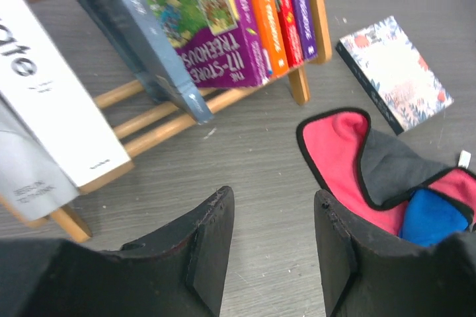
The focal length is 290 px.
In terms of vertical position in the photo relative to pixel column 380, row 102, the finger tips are further down.
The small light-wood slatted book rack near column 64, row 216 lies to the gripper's left.
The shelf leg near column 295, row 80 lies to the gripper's right.
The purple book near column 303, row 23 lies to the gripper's right.
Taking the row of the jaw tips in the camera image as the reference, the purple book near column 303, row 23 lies above it.
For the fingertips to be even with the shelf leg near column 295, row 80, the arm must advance 28 cm.
